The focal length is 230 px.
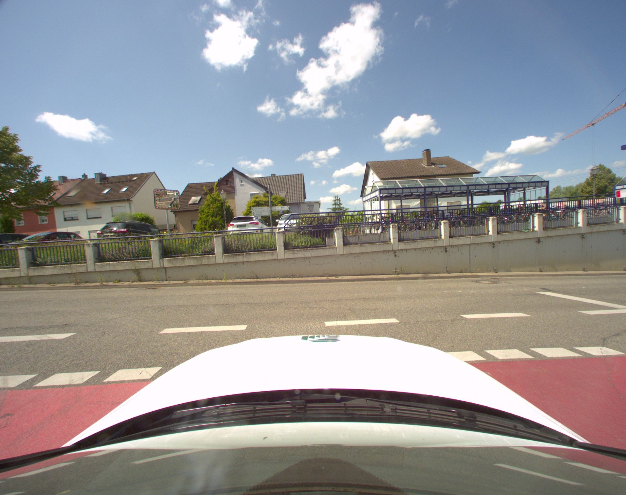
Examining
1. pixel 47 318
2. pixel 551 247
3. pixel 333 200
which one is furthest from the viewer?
pixel 333 200

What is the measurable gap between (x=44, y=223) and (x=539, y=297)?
52344 mm

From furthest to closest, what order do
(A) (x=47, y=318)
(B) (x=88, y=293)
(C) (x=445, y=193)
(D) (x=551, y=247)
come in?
(C) (x=445, y=193) > (D) (x=551, y=247) > (B) (x=88, y=293) > (A) (x=47, y=318)

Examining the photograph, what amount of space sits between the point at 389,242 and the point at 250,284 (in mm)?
6291

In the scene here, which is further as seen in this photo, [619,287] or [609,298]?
[619,287]

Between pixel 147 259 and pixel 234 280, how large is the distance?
4020 mm

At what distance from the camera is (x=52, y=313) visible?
571 cm

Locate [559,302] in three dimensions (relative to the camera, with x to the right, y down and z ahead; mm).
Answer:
(6459, 1479, 6246)

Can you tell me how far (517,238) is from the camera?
11.5 meters

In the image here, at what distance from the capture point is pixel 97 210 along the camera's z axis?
32.0m

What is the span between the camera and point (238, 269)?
32.7 feet

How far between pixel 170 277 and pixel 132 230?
3.82m

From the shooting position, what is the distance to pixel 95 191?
111 ft

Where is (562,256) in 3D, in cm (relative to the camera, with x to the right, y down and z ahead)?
(1253, 54, 1200)

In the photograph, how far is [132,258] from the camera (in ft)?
31.9

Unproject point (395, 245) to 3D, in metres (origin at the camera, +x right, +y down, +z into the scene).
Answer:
(3.57, -0.03, 10.66)

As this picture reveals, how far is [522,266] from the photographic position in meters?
11.7

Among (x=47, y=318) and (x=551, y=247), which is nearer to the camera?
(x=47, y=318)

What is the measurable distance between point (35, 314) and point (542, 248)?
19.2m

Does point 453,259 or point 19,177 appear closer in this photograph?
point 453,259

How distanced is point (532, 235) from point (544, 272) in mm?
1897

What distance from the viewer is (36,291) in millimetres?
8824

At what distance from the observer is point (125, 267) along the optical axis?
9.55m
